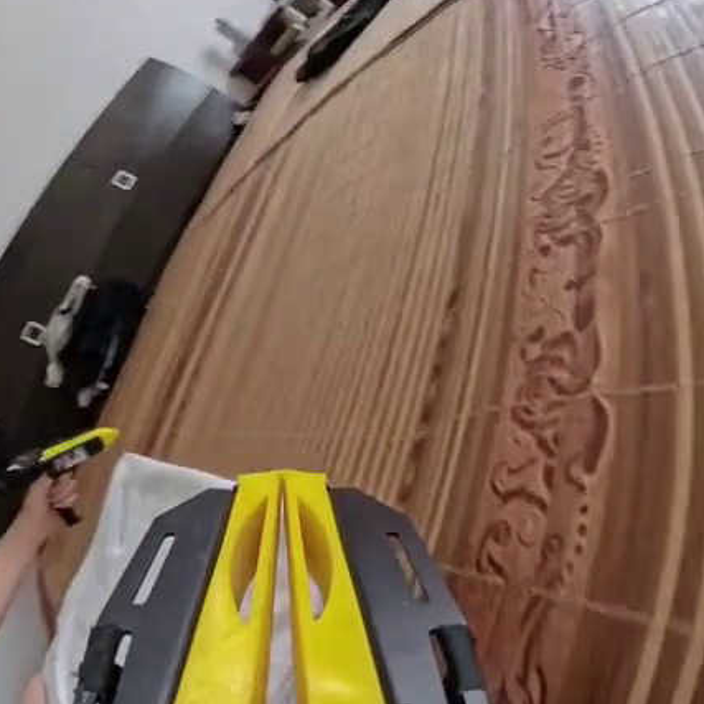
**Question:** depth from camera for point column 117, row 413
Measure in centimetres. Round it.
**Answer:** 110 cm

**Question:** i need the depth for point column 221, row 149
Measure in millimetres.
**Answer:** 2135 mm

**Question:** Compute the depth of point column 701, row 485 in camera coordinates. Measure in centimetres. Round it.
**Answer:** 13 cm

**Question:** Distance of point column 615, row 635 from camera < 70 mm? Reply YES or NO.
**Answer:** NO

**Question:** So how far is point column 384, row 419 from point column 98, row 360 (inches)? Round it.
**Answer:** 51 in

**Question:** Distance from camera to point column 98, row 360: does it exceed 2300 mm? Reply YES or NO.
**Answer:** NO

